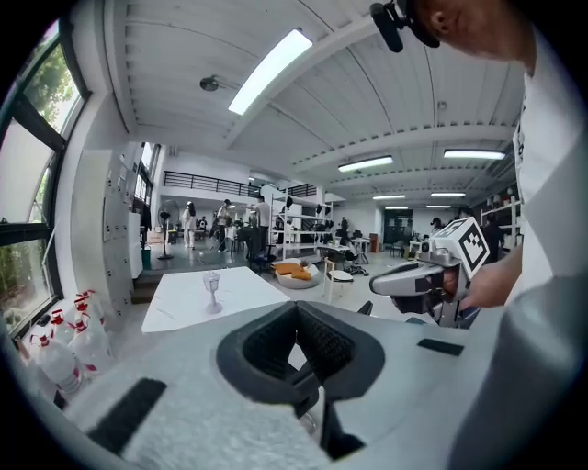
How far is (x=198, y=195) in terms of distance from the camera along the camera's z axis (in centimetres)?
414.5

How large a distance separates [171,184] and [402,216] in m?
8.64

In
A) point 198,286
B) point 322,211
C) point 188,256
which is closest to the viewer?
point 198,286

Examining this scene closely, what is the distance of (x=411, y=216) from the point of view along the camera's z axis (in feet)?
14.99

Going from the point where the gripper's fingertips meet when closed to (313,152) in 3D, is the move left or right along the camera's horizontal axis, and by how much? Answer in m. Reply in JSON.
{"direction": "right", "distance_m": 0.471}

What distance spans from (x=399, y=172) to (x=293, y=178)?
314.8 centimetres

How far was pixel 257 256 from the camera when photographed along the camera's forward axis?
2.79 metres

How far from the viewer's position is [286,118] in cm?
185.5

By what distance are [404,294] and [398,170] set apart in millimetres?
4598

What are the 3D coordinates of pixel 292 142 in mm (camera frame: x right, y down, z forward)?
(-13, -1927, 2580)

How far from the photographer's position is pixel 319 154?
301.8 centimetres

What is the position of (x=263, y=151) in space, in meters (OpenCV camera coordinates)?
(-0.708, -1.970, 2.958)

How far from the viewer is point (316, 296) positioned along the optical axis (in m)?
2.19

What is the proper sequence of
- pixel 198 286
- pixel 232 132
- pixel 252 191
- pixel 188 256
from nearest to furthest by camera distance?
1. pixel 198 286
2. pixel 232 132
3. pixel 188 256
4. pixel 252 191

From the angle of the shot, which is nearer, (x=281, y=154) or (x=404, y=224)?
(x=281, y=154)

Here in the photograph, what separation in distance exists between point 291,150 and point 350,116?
5.021 ft

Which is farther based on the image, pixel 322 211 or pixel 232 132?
pixel 322 211

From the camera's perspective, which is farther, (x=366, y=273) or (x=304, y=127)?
(x=366, y=273)

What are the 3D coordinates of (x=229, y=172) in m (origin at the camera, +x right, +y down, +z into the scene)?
(-2.239, -2.213, 4.375)

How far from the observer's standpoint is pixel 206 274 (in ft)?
1.75

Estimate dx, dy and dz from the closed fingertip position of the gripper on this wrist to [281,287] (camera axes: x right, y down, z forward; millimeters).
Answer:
(-225, 928, 2375)

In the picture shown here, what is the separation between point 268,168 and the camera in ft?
10.80

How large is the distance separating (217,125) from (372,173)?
13.927 ft

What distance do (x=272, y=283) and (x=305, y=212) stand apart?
3352 mm

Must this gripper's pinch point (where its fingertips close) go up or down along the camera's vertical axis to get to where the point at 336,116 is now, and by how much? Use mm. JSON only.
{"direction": "up", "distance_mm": 1909}

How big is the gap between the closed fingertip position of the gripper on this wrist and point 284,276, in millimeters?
2479

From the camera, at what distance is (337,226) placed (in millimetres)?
5534
